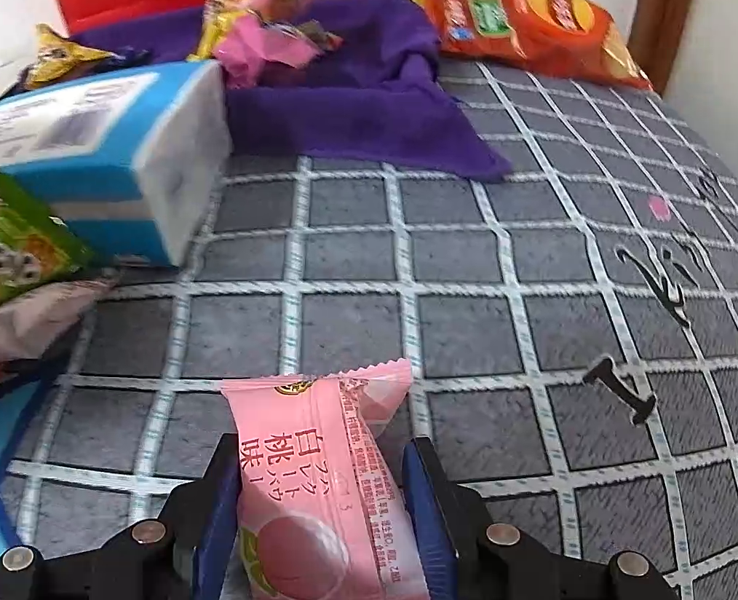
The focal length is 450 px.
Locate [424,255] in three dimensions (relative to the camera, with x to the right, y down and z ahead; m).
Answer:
(0.022, -0.018, 0.178)

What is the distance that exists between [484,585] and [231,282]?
0.451ft

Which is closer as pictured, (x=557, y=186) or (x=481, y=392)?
(x=481, y=392)

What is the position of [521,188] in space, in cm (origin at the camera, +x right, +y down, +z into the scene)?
(7.6, -5.6, 21.0)

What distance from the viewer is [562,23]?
0.976 feet

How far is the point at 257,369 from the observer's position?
0.14 meters

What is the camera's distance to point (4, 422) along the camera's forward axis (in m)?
0.12

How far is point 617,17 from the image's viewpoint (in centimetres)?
45.0

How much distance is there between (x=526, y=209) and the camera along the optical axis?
0.655 ft

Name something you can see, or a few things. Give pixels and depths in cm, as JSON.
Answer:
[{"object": "checked bed cover", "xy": [536, 290], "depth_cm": 16.9}, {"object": "orange bag", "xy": [528, 24], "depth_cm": 29.7}, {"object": "purple cloth", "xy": [354, 93], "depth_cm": 19.9}, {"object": "pink packet", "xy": [329, 502], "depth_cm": 9.2}]

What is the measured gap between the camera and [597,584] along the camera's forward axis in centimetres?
6.2

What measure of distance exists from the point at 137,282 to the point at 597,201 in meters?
0.22

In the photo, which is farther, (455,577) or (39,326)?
(39,326)

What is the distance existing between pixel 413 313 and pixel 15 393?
156 millimetres

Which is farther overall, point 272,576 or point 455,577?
point 272,576

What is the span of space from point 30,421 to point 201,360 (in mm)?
71

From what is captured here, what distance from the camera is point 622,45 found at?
0.980 feet

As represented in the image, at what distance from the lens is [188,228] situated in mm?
176
